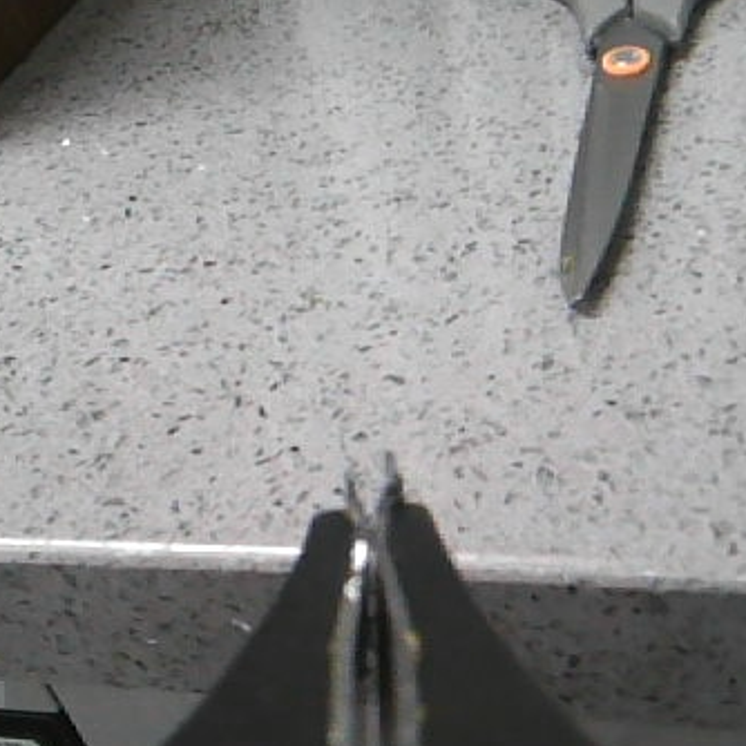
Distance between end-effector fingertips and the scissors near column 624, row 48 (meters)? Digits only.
0.183

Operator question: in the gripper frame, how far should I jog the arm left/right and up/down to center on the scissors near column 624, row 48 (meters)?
right 0.063, up 0.033

